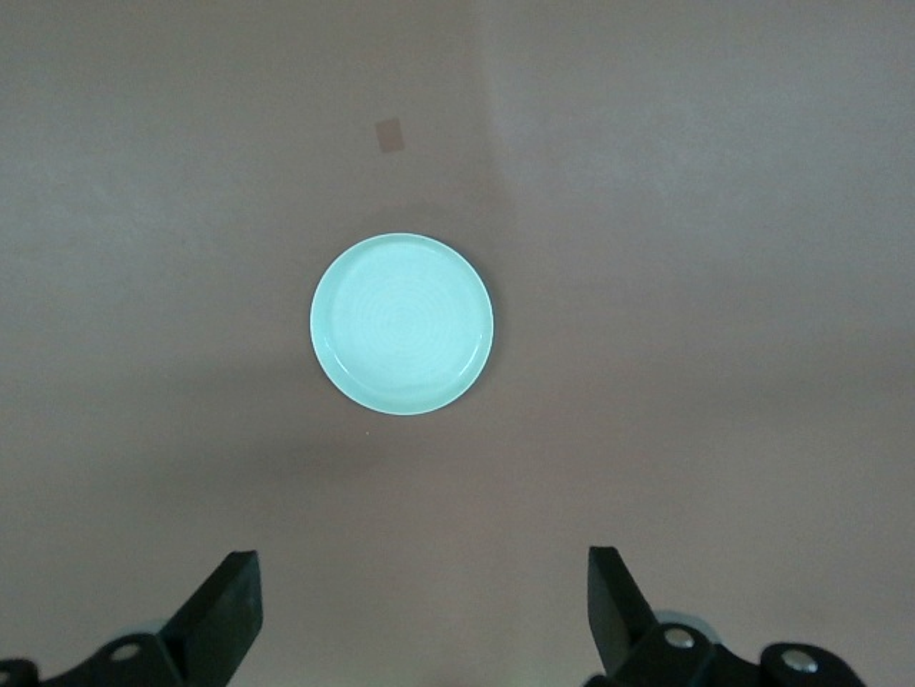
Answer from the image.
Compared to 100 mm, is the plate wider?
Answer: Yep.
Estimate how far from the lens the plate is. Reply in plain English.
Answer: Approximately 564 mm.
